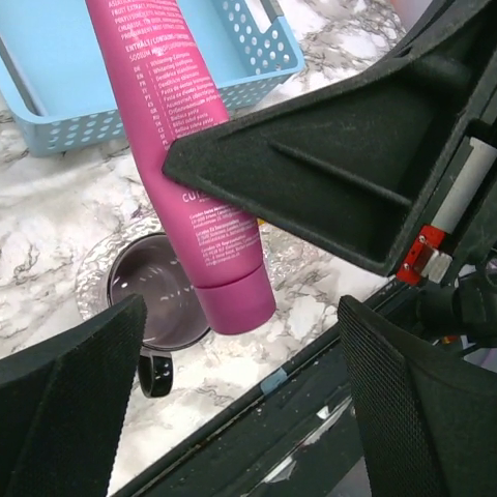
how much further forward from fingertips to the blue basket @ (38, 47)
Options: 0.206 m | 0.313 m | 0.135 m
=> 0.313 m
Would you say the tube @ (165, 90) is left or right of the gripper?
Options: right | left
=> left
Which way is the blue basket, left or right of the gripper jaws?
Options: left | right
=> left
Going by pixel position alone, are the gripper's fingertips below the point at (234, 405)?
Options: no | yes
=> no
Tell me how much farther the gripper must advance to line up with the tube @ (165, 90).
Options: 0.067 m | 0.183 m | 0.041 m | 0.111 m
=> 0.041 m
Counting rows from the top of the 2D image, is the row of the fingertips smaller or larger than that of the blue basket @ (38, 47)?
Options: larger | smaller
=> larger
